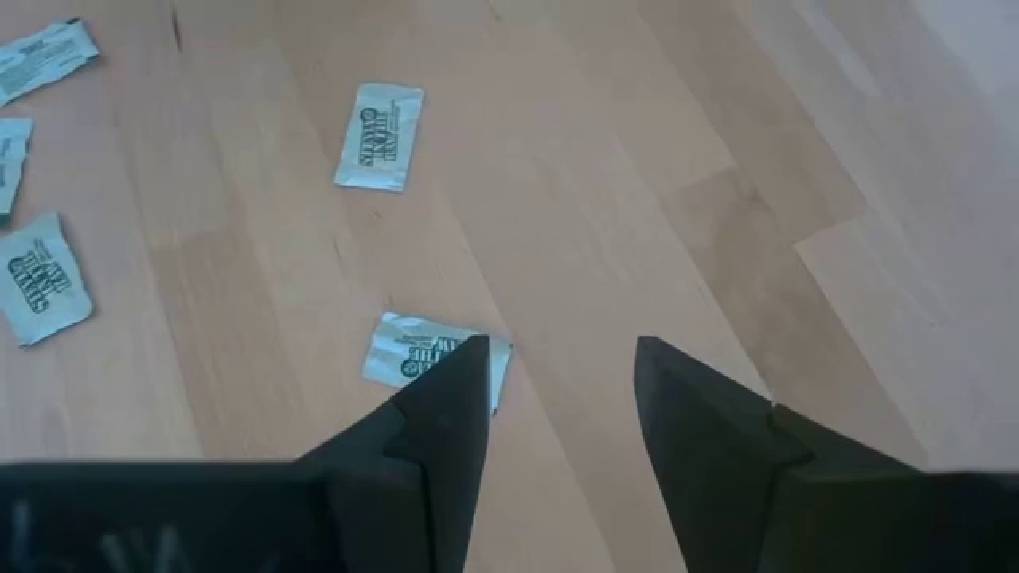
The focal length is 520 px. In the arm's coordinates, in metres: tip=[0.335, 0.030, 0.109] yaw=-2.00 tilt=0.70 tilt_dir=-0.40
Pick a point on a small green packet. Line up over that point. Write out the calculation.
Small green packet: pixel (43, 295)
Going straight down, the gripper lands at: (540, 423)
Error right in the image ~ -0.226 m
Error up in the image ~ 0.055 m
Image right, in the arm's axes = (cos(yaw), sin(yaw)) = (cos(-2.00), sin(-2.00)) = (-0.416, -0.909)
Image up, in the arm's axes = (-sin(yaw), cos(yaw)) = (0.909, -0.416)
Move = error right * image right + error up * image up = -0.226 * (-0.416, -0.909) + 0.055 * (0.909, -0.416) = (0.144, 0.183) m
Target = tip + move = (0.335, 0.030) + (0.144, 0.183) = (0.479, 0.213) m
Length of the move = sqrt(0.144**2 + 0.183**2) = 0.233 m
Lined up before moving (within 0.02 m)? 0.233 >= 0.02, so no
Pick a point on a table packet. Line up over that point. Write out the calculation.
Table packet: pixel (373, 167)
Going straight down, the gripper lands at: (540, 423)
Error right in the image ~ -0.082 m
Error up in the image ~ 0.123 m
Image right, in the arm's axes = (cos(yaw), sin(yaw)) = (cos(-2.00), sin(-2.00)) = (-0.416, -0.909)
Image up, in the arm's axes = (-sin(yaw), cos(yaw)) = (0.909, -0.416)
Move = error right * image right + error up * image up = -0.082 * (-0.416, -0.909) + 0.123 * (0.909, -0.416) = (0.146, 0.023) m
Target = tip + move = (0.335, 0.030) + (0.146, 0.023) = (0.481, 0.053) m
Length of the move = sqrt(0.146**2 + 0.023**2) = 0.148 m
Lined up before moving (within 0.02 m)? 0.148 >= 0.02, so no
